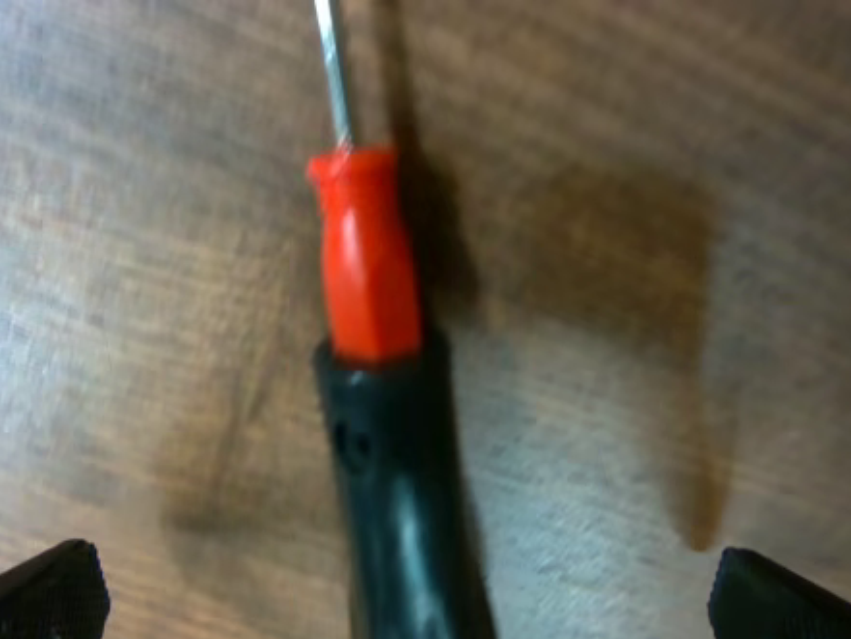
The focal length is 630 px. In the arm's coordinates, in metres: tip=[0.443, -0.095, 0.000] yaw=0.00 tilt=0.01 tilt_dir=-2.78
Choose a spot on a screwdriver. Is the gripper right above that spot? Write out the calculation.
Screwdriver: pixel (419, 614)
Where the gripper would land: (405, 575)
Offset right in the image ~ 0.002 m
Offset up in the image ~ 0.000 m
Image right, in the arm's axes = (cos(yaw), sin(yaw)) = (cos(0.00), sin(0.00)) = (1.000, 0.000)
Image up, in the arm's axes = (-sin(yaw), cos(yaw)) = (0.000, 1.000)
Move = offset right * image right + offset up * image up = 0.002 * (1.000, 0.000) + 0.000 * (0.000, 1.000) = (0.002, 0.000) m
New position = tip + move = (0.443, -0.095) + (0.002, 0.000) = (0.445, -0.095) m
Length of the move = sqrt(0.002**2 + 0.000**2) = 0.002 m
Lined up (within 0.02 m)? 0.002 < 0.02, so yes
